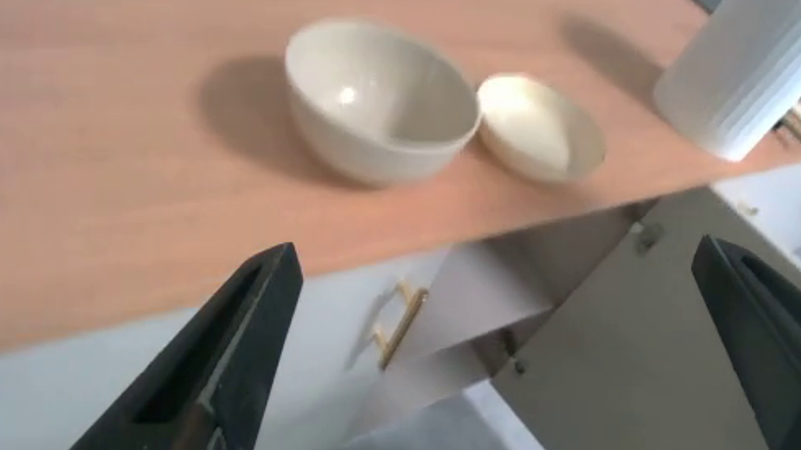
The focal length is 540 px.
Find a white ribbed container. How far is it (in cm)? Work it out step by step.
Location: (751, 71)
Endpoints: (712, 15), (798, 98)
Apparent size = sqrt((798 - 712)^2 + (98 - 15)^2) = 120 px
Actual size: about 13.6 cm
Distance from the camera = focal length * actual size / apparent size = 540 * 13.6 / 120 = 61.2 cm
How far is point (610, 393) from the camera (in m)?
0.91
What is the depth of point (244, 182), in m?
0.34
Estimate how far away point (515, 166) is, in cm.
46.6
